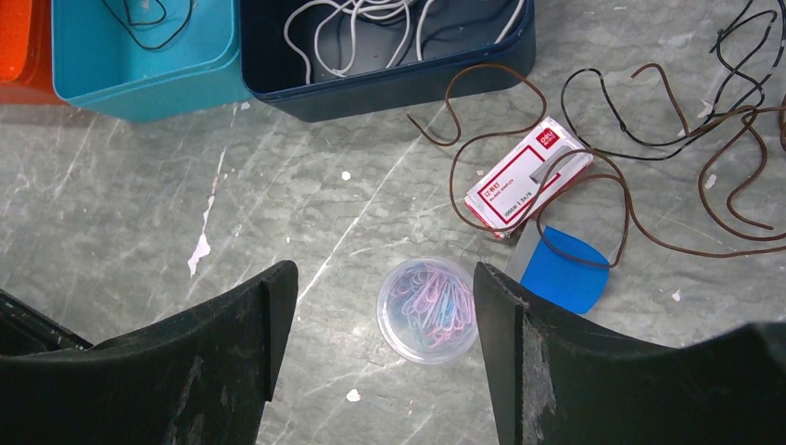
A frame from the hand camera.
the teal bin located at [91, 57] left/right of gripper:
Left.
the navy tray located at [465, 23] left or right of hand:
Right.
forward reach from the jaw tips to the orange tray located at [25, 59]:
23.7 centimetres.
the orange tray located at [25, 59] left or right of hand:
Left.
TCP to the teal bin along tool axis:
25.8 centimetres.
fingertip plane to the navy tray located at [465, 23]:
19.4 centimetres.
